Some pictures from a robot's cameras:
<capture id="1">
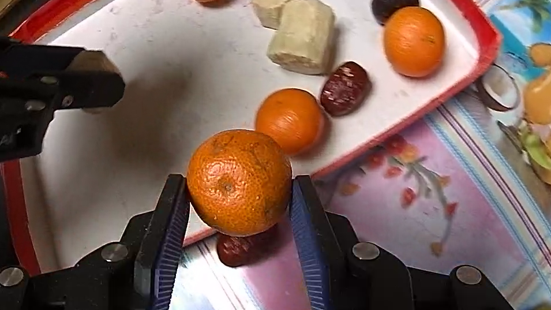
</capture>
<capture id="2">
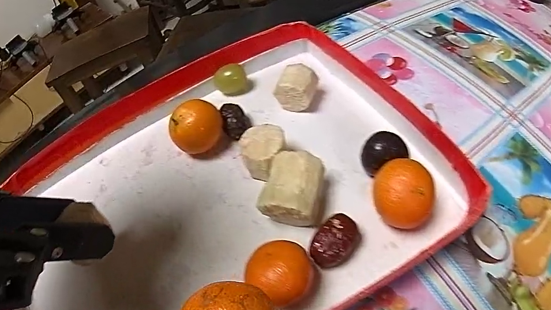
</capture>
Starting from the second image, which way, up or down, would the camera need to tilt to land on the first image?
down
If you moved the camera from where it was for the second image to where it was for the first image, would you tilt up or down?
down
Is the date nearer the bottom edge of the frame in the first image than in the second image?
no
